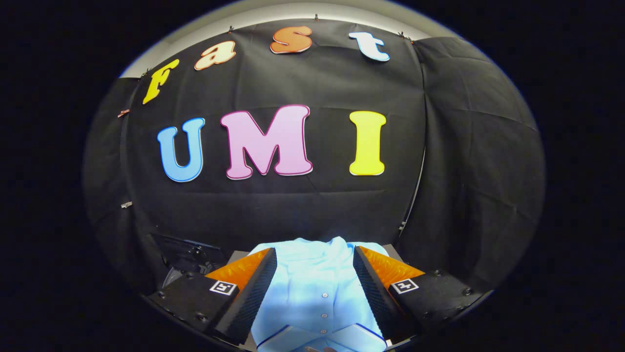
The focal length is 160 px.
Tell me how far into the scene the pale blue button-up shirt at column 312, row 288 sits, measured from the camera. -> approx. 8.1 inches
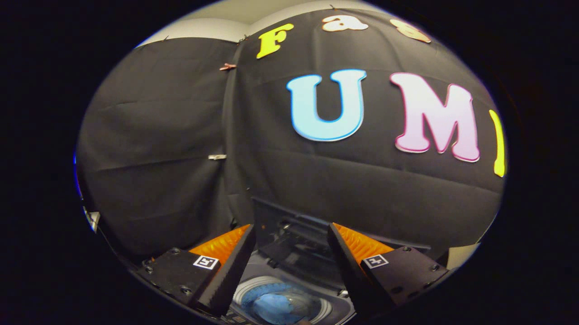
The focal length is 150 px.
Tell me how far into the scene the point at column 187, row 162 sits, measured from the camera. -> approx. 28.3 inches
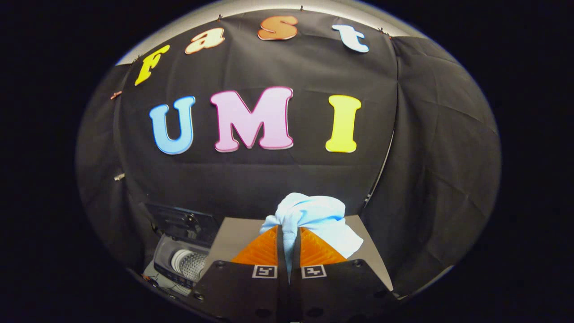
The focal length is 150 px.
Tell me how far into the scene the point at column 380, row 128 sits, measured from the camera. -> approx. 24.9 inches
